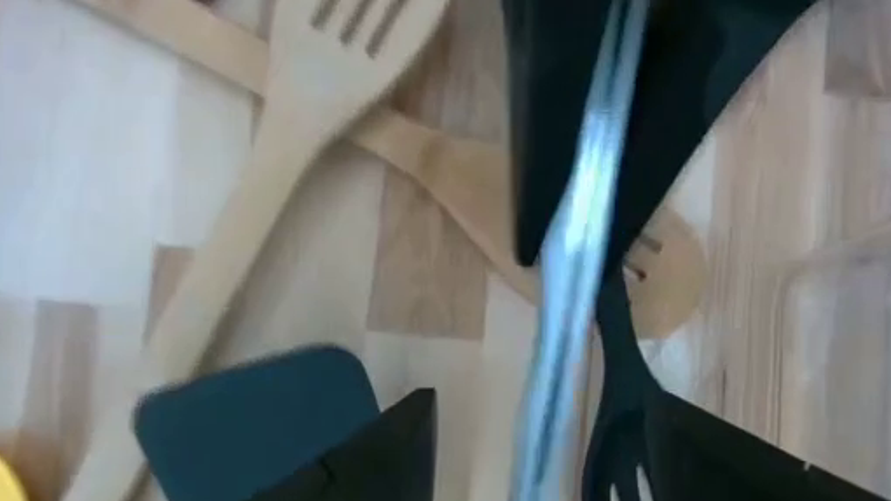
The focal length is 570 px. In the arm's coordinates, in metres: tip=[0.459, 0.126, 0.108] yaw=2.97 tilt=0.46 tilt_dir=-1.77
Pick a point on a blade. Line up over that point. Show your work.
Blade: at (568, 262)
Going straight down, the gripper lands at: (545, 412)
Error right in the picture ≈ 0.003 m
Error up in the picture ≈ 0.028 m
Picture right, in the arm's axes = (cos(yaw), sin(yaw)) = (cos(2.97), sin(2.97)) = (-0.985, 0.171)
Picture up, in the arm's axes = (-sin(yaw), cos(yaw)) = (-0.171, -0.985)
Move = error right · picture right + error up · picture up = 0.003 · (-0.985, 0.171) + 0.028 · (-0.171, -0.985) = (-0.008, -0.027) m
Goal = tip + move = (0.459, 0.126) + (-0.008, -0.027) = (0.451, 0.099) m
Distance to move = √((-0.008)² + (-0.027)²) = 0.028 m
Already lined up (within 0.02 m)? 0.028 ≥ 0.02, so no
